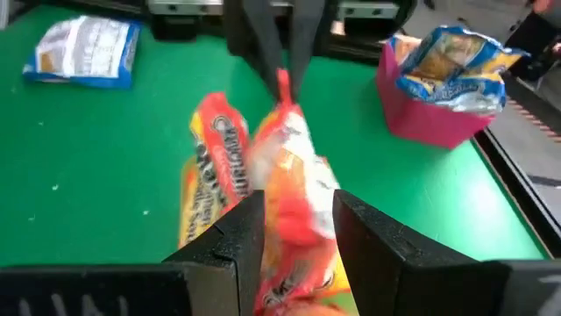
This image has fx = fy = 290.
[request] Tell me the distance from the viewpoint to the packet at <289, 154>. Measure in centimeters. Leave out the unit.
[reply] 11.6
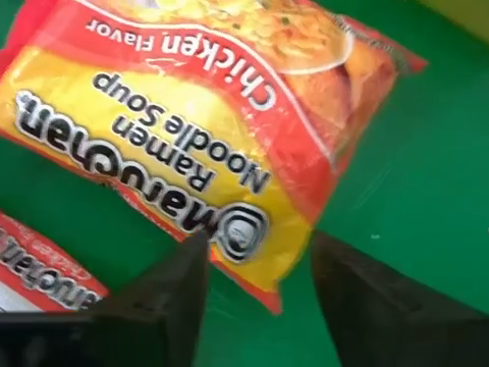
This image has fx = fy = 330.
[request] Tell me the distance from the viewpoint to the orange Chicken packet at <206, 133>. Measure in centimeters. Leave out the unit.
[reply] 10.9
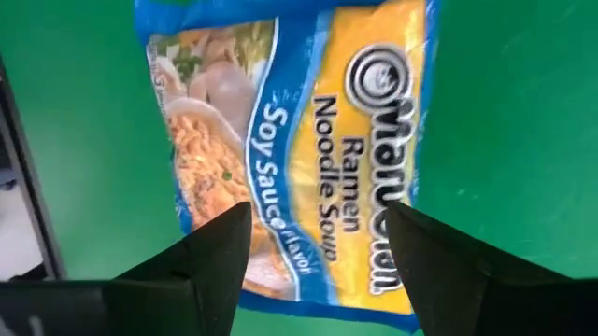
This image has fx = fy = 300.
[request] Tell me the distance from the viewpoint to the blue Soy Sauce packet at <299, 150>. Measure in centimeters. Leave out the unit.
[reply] 11.9
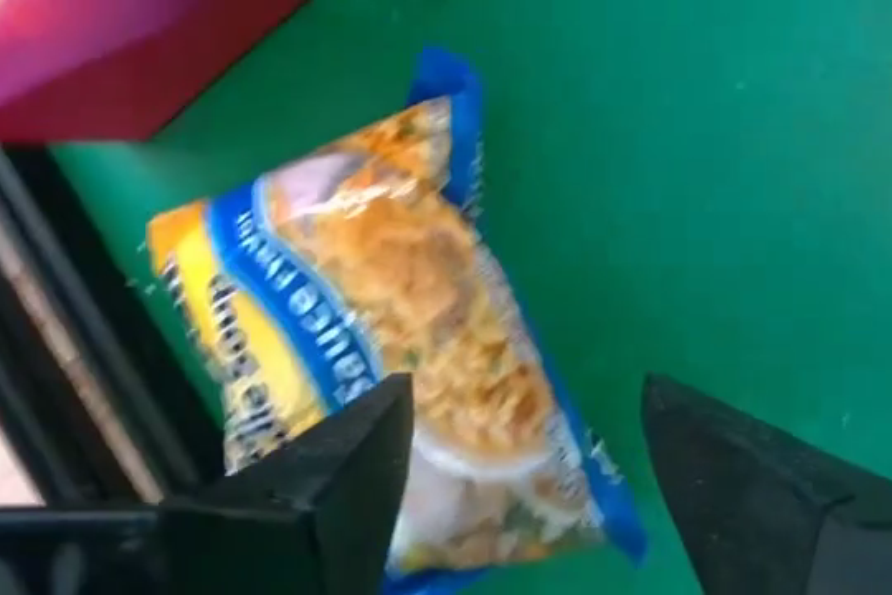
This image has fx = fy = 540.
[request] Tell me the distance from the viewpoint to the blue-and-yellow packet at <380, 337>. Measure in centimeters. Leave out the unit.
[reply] 12.7
